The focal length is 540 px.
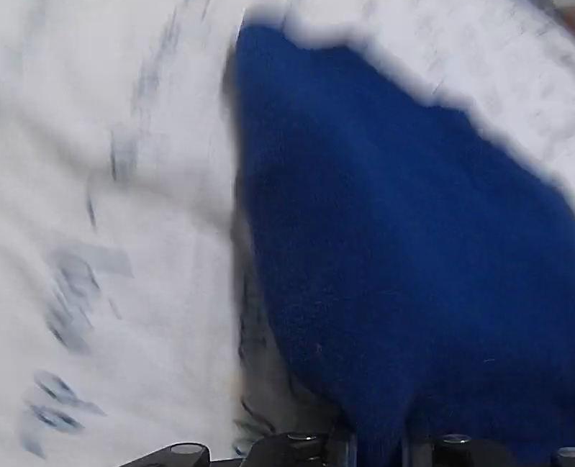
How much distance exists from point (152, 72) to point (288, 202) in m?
0.097

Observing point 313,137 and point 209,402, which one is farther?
point 313,137

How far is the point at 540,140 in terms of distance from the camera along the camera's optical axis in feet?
1.471

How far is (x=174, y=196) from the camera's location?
0.205 meters

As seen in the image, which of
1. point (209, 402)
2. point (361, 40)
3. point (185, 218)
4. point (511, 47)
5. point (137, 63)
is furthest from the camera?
point (511, 47)

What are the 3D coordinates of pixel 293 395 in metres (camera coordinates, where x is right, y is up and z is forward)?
(0.001, -0.055, 0.179)

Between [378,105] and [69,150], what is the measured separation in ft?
0.557

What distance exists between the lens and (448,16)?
52.8cm

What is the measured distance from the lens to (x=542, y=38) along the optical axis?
71.5cm

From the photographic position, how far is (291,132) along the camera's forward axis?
225mm

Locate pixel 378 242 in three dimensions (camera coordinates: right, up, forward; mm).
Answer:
(31, -3, 187)

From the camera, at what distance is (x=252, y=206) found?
0.697ft

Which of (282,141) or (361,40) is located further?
(361,40)

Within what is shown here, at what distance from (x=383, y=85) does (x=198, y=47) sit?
114 mm

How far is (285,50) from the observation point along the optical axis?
0.284 metres

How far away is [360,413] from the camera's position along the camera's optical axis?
14.9 centimetres

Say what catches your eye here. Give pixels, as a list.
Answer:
- blue garment [406,209]

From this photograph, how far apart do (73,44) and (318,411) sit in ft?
0.626
